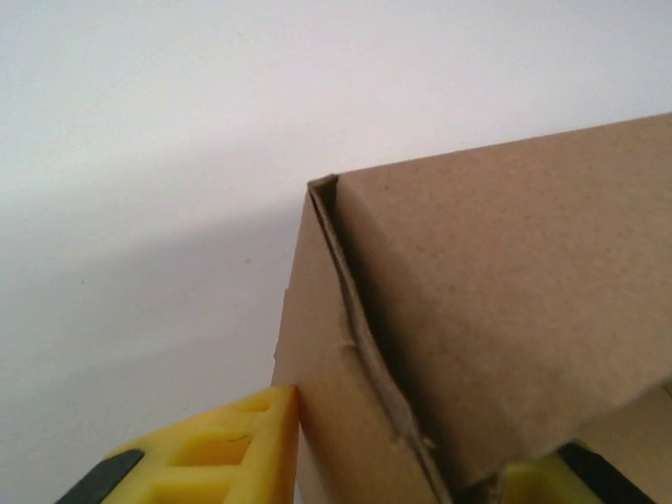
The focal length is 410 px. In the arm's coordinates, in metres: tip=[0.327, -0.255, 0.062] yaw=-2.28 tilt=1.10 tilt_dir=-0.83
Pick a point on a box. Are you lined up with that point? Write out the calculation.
Box: pixel (504, 294)
Going straight down, the gripper lands at: (341, 404)
Gap right in the picture: about 0.011 m
Gap up in the picture: about 0.002 m
Picture right, in the arm's axes = (cos(yaw), sin(yaw)) = (cos(-2.28), sin(-2.28)) = (-0.651, -0.759)
Picture up, in the arm's axes = (-sin(yaw), cos(yaw)) = (0.759, -0.651)
Move = gap right * picture right + gap up * picture up = 0.011 * (-0.651, -0.759) + 0.002 * (0.759, -0.651) = (-0.006, -0.010) m
New position = tip + move = (0.327, -0.255) + (-0.006, -0.010) = (0.321, -0.265) m
Distance to move = sqrt((-0.006)^2 + (-0.010)^2) = 0.012 m
Lined up (within 0.02 m)? 0.012 < 0.02, so yes
